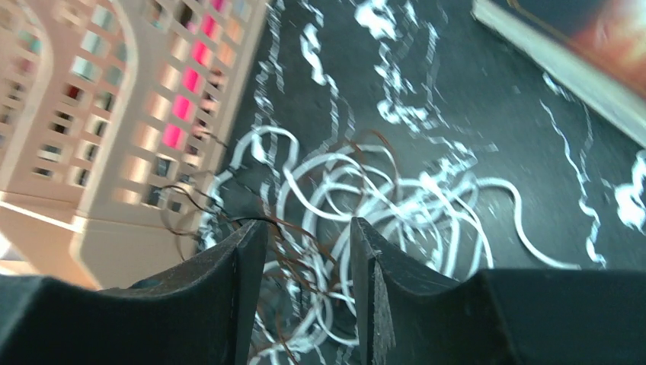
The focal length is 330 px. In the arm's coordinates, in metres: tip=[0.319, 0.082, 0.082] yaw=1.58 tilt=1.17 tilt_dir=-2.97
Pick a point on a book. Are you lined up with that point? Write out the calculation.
Book: pixel (580, 36)
Spot straight below the gripper: (349, 239)
Offset right in the image ≈ 0.138 m
Offset up in the image ≈ 0.100 m
Image right, in the arm's axes = (cos(yaw), sin(yaw)) = (cos(1.58), sin(1.58)) = (-0.009, 1.000)
Image up, in the arm's axes = (-sin(yaw), cos(yaw)) = (-1.000, -0.009)
Move = offset right × image right + offset up × image up = 0.138 × (-0.009, 1.000) + 0.100 × (-1.000, -0.009) = (-0.101, 0.137) m
Target = tip + move = (0.319, 0.082) + (-0.101, 0.137) = (0.218, 0.219) m
Length of the move = √((-0.101)² + 0.137²) = 0.170 m
Lined up (within 0.02 m)? 0.170 ≥ 0.02, so no
